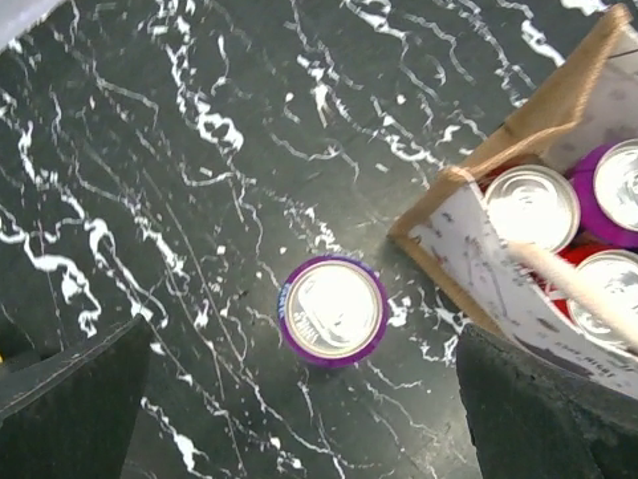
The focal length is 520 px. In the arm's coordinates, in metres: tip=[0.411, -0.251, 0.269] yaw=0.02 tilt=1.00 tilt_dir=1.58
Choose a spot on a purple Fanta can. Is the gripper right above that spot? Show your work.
Purple Fanta can: pixel (632, 185)
Going straight down, the gripper lands at: (302, 332)
Gap right in the picture ≈ 0.186 m
Gap up in the picture ≈ 0.082 m
Picture right, in the arm's axes = (cos(yaw), sin(yaw)) = (cos(0.02), sin(0.02)) = (1.000, 0.020)
Picture up, in the arm's axes = (-sin(yaw), cos(yaw)) = (-0.020, 1.000)
Move = gap right × picture right + gap up × picture up = 0.186 × (1.000, 0.020) + 0.082 × (-0.020, 1.000) = (0.184, 0.086) m
Goal = tip + move = (0.411, -0.251) + (0.184, 0.086) = (0.595, -0.165) m
Distance to move = √(0.184² + 0.086²) = 0.203 m
Lined up (within 0.02 m)? 0.203 ≥ 0.02, so no
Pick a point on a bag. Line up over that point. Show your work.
Bag: pixel (621, 88)
Going straight down, the gripper lands at: (302, 332)
Gap right in the picture ≈ 0.180 m
Gap up in the picture ≈ 0.137 m
Picture right, in the arm's axes = (cos(yaw), sin(yaw)) = (cos(0.02), sin(0.02)) = (1.000, 0.020)
Picture up, in the arm's axes = (-sin(yaw), cos(yaw)) = (-0.020, 1.000)
Move = gap right × picture right + gap up × picture up = 0.180 × (1.000, 0.020) + 0.137 × (-0.020, 1.000) = (0.177, 0.141) m
Goal = tip + move = (0.411, -0.251) + (0.177, 0.141) = (0.588, -0.110) m
Distance to move = √(0.177² + 0.141²) = 0.226 m
Already lined up (within 0.02 m)? 0.226 ≥ 0.02, so no
